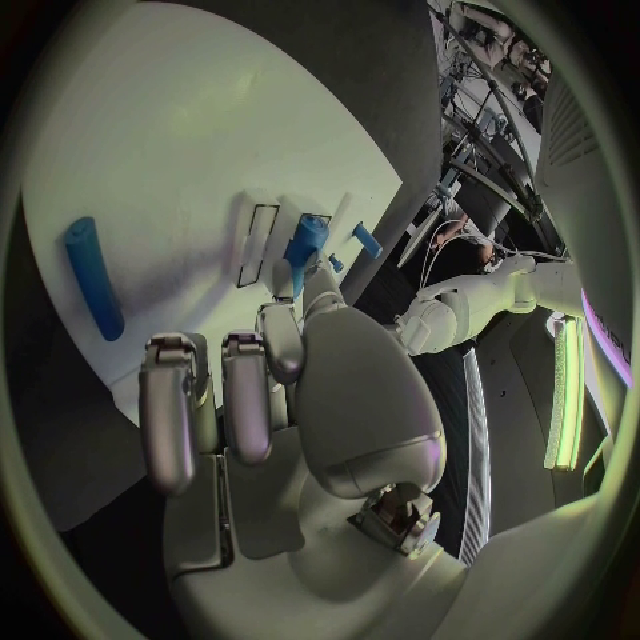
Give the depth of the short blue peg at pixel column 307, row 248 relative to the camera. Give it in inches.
4.9
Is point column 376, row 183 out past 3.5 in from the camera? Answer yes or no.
Yes.
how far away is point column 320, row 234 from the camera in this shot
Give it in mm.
123
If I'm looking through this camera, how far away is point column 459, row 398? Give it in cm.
174.9
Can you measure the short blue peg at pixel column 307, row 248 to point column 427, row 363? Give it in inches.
76.6
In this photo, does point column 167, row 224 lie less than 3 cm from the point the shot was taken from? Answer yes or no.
No.
